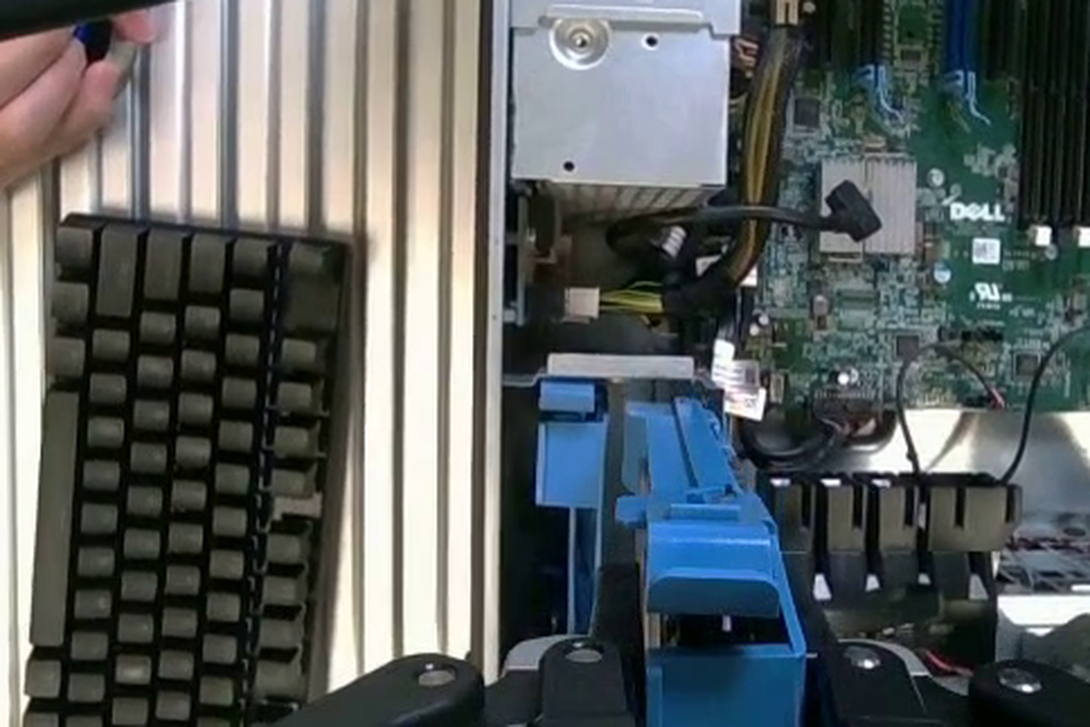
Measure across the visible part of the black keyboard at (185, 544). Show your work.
Actual span ~ 12.1 cm
Edge pixels: (37, 534), (318, 553)
Span in the image = sqrt((318 - 37)**2 + (553 - 534)**2) = 282 px
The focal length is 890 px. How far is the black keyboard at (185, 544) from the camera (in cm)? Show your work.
Distance = focal length * actual span / span in the image = 890 * 12.1 / 282 = 38.2 cm
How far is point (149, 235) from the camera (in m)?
0.387
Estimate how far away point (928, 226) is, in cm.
41.7
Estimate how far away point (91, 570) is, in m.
0.390
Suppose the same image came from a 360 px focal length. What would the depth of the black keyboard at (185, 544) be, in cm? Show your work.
Distance = focal length * actual span / span in the image = 360 * 12.1 / 282 = 15.4 cm
